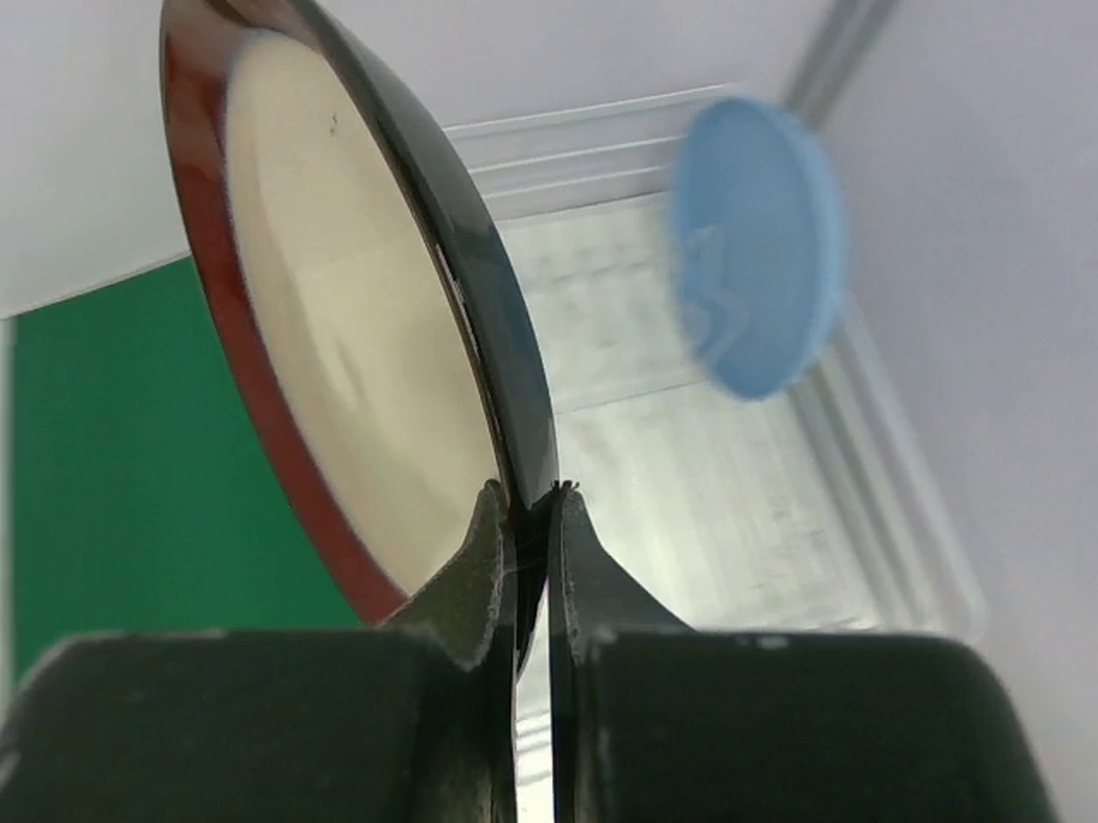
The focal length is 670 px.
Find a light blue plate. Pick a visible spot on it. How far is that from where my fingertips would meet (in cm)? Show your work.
Where the fingertips would meet: pixel (537, 506), depth ≈ 14.9 cm
Light blue plate: pixel (755, 240), depth ≈ 44.2 cm
Forward = object depth − fingertip depth = 44.2 − 14.9 = 29.3 cm
Right of the fingertips ≈ 14.1 cm
Down from the fingertips ≈ -13.5 cm
Distance = √(forward² + right² + down²) = √(29.3² + 14.1² + (-13.5)²) = 35.2 cm
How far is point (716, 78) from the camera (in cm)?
48.2
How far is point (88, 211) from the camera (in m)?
0.432
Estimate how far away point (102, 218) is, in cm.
44.1
